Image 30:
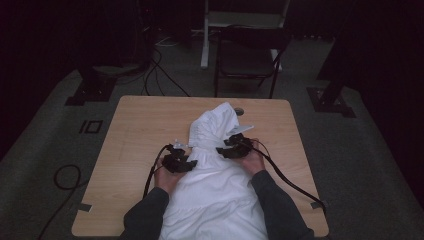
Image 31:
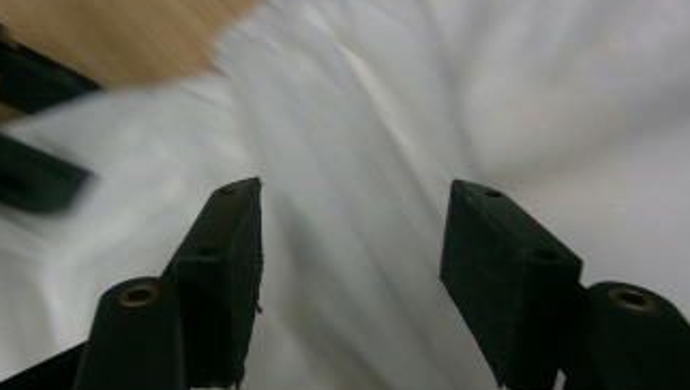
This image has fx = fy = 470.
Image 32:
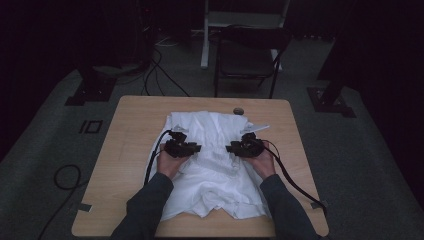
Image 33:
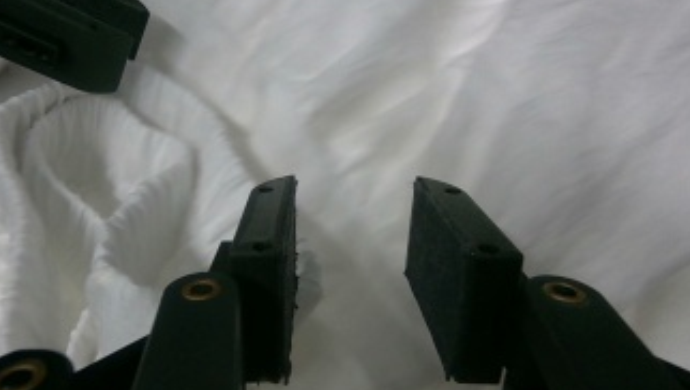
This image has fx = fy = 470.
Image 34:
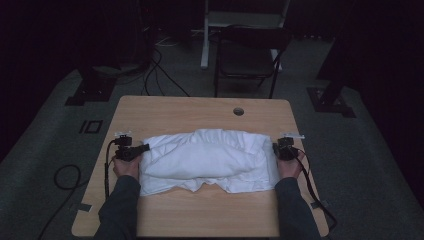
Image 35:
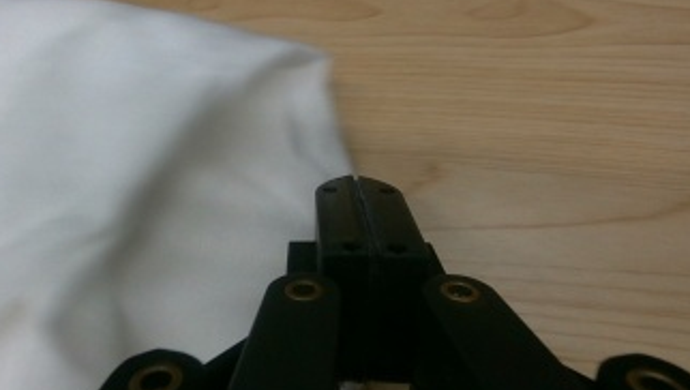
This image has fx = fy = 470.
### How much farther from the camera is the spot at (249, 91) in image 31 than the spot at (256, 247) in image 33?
127 millimeters.

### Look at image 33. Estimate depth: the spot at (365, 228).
Approx. 186 millimeters.

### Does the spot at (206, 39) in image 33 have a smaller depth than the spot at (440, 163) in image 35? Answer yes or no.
No.

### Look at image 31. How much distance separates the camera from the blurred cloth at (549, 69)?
Approx. 209 millimeters.

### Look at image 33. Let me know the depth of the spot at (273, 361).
Approx. 74 millimeters.

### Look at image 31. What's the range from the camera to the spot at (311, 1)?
Approx. 231 millimeters.

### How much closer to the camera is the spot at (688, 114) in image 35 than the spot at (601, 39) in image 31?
80 millimeters.

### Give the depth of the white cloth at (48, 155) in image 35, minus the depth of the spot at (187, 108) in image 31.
-86 millimeters.

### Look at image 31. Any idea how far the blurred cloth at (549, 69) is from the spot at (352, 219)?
Approx. 114 millimeters.

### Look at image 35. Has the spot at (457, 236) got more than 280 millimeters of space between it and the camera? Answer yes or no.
No.

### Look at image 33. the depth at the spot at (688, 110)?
Approx. 195 millimeters.

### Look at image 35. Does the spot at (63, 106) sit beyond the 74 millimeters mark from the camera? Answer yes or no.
Yes.

